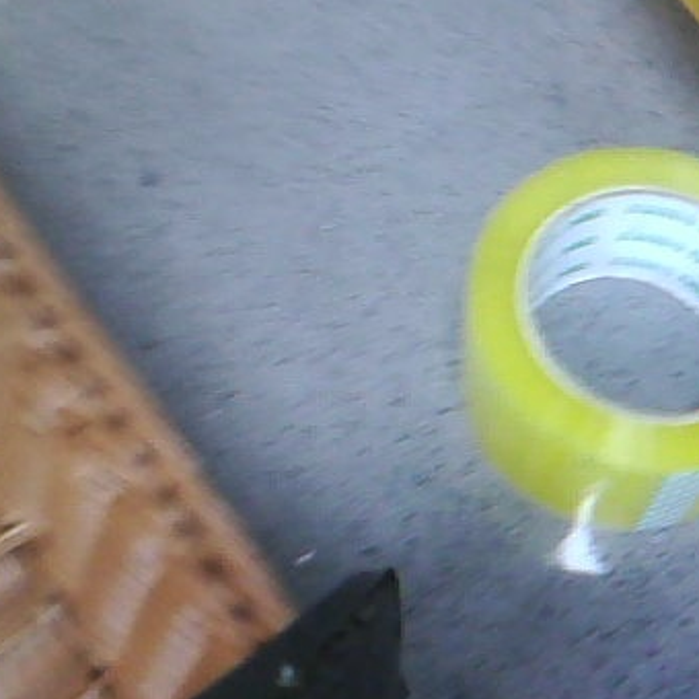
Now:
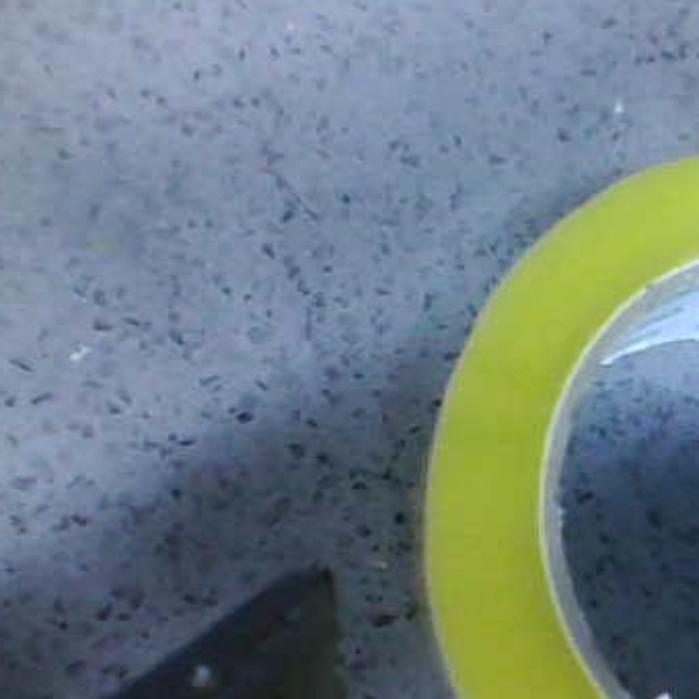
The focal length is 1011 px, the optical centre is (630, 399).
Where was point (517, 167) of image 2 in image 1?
[507, 191]
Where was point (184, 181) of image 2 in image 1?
[336, 199]
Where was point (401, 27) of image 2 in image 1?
[444, 128]
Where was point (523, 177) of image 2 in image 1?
[511, 195]
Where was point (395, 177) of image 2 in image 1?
[443, 196]
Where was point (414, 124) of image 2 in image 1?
[452, 171]
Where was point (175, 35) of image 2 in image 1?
[330, 134]
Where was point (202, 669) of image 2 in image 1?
on the gripper
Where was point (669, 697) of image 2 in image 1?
hidden
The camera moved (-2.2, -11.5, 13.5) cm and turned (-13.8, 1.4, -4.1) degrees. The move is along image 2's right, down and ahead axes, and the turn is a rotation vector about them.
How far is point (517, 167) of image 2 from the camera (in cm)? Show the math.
In image 1: (507, 191)
Lens distortion: small
Corrected for the turn = (507, 191) rotated by (13.8, -1.4, 4.1) degrees = (496, -93)
Disparity in y = -93 - 167 = -260 px
Pixels from centre = -93 - 399 = -492 px
Depth = (focal length · move down - pixels from centre · move ahead) / disparity = (1011 · (-11.5) - (-492) · 13.5) / (-260) = (-11626.5 - (-6642)) / (-260) = -4984.5 / (-260) = 19.2 cm
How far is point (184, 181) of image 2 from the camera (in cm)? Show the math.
In image 1: (336, 199)
Lens distortion: small
Corrected for the turn = (336, 199) rotated by (13.8, -1.4, 4.1) degrees = (308, -99)
Disparity in y = -99 - 181 = -280 px
Pixels from centre = -99 - 399 = -498 px
Depth = (focal length · move down - pixels from centre · move ahead) / disparity = (1011 · (-11.5) - (-498) · 13.5) / (-280) = (-11626.5 - (-6723)) / (-280) = -4903.5 / (-280) = 17.5 cm
